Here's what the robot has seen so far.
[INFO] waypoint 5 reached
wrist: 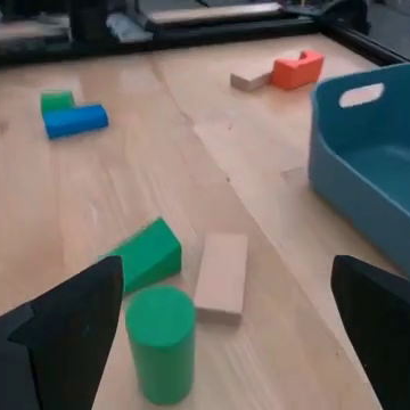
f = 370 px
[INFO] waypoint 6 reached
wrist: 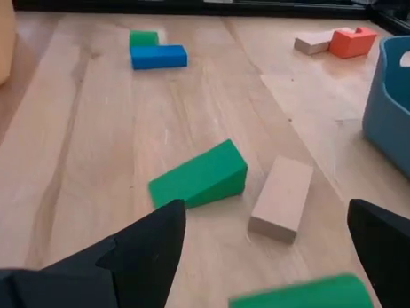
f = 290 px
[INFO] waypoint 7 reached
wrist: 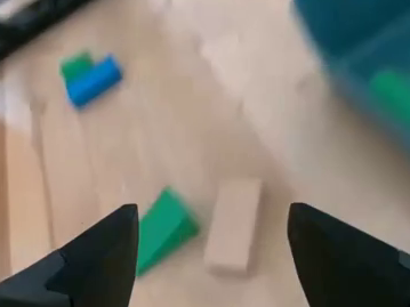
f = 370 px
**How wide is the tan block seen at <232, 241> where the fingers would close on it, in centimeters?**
2.9cm

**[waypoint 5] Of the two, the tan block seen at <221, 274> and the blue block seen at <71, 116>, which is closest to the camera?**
The tan block

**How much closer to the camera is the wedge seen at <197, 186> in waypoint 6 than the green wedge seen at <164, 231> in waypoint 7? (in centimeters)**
6.5cm

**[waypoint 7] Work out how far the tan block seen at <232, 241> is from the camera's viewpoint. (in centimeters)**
22.8cm

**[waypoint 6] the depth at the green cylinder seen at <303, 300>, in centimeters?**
12.5cm

